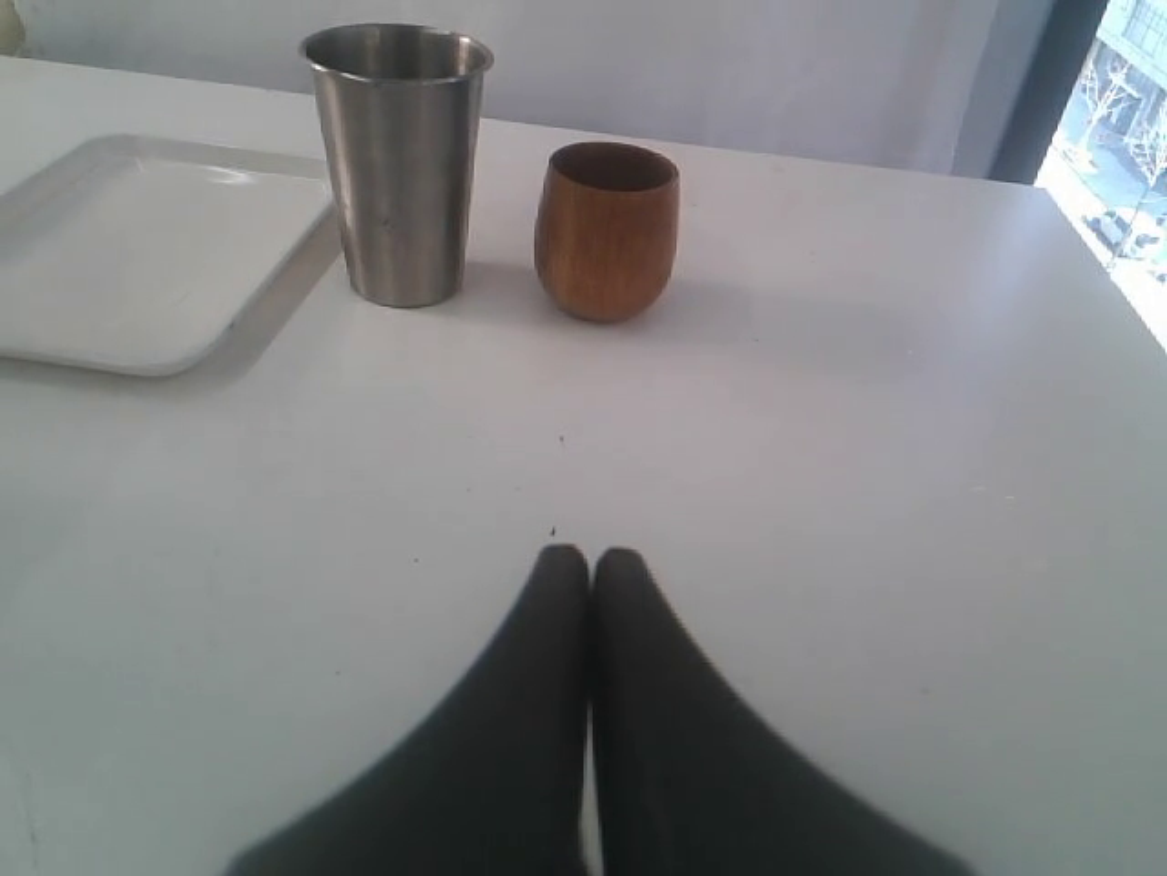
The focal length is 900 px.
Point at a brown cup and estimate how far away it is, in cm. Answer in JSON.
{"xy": [609, 210], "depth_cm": 44.2}
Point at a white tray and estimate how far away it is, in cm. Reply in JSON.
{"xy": [139, 245], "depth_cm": 51.9}
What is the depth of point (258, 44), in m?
0.757
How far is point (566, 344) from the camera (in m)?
0.474
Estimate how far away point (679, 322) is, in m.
0.503
